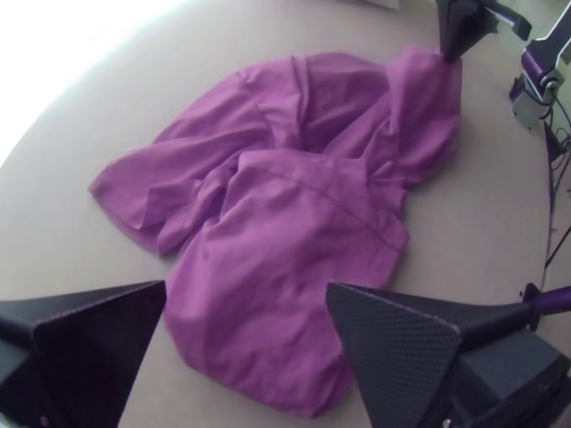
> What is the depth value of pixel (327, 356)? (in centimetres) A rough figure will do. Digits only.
17
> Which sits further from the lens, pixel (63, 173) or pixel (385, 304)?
pixel (63, 173)
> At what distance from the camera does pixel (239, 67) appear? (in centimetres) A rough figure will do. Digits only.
31
